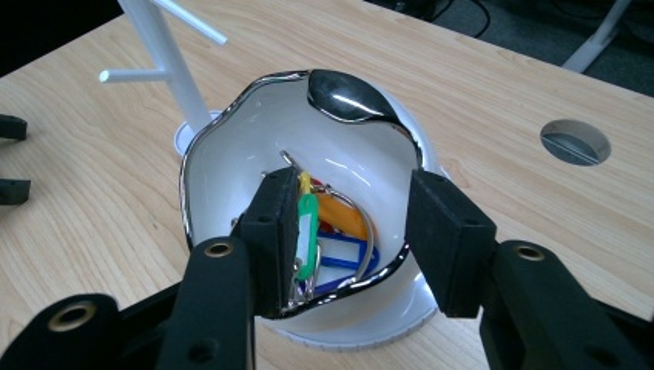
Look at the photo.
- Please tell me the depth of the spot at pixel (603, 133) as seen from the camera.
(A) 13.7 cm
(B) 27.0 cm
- (B) 27.0 cm
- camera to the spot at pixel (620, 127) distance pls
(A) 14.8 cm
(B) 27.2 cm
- (B) 27.2 cm
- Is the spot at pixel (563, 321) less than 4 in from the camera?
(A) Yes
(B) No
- (A) Yes
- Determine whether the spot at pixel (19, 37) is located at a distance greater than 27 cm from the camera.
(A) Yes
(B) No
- (A) Yes
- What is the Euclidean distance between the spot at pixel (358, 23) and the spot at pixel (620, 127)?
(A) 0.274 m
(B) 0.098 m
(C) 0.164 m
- (A) 0.274 m
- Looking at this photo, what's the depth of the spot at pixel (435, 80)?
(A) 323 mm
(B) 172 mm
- (A) 323 mm
